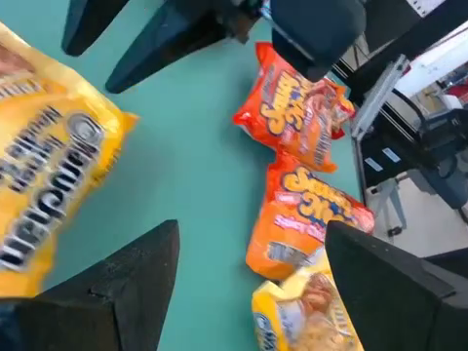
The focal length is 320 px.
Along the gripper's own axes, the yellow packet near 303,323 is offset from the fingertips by four centimetres to the right, ten centimetres down and six centimetres forward.
